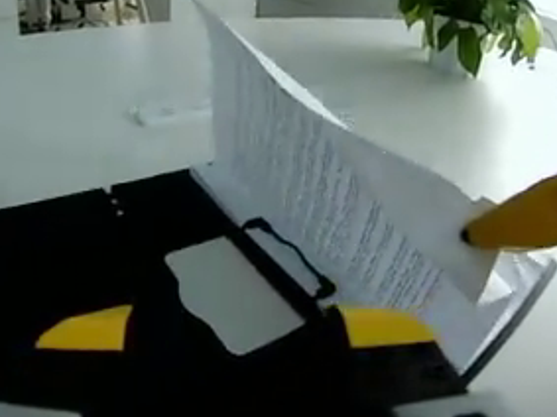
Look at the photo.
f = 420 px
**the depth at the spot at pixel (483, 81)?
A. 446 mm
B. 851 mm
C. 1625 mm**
B.

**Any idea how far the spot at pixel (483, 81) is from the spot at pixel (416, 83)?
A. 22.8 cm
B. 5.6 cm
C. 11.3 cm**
A.

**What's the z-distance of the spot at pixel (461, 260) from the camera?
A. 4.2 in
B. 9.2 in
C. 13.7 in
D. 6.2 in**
D.

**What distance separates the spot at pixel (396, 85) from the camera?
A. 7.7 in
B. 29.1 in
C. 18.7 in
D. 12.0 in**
B.

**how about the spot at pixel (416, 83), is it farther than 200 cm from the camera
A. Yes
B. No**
B.

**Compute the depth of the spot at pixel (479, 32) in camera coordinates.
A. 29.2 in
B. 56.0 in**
A.

